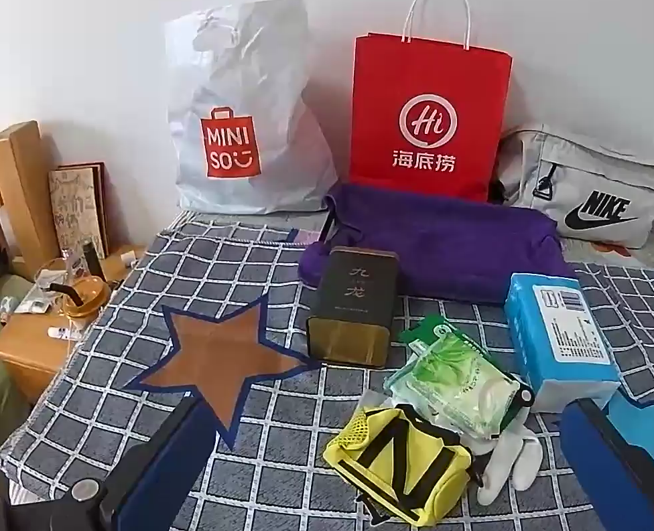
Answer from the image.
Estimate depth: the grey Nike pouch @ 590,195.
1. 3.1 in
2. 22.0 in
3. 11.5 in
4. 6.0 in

2.

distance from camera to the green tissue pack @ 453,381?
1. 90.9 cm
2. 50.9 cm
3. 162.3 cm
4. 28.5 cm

4.

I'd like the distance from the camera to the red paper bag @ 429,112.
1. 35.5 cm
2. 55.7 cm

2.

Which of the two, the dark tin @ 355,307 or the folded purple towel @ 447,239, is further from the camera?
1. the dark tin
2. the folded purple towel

2.

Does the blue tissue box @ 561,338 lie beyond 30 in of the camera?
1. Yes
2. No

2.

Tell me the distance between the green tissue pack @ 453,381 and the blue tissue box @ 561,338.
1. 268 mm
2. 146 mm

2.

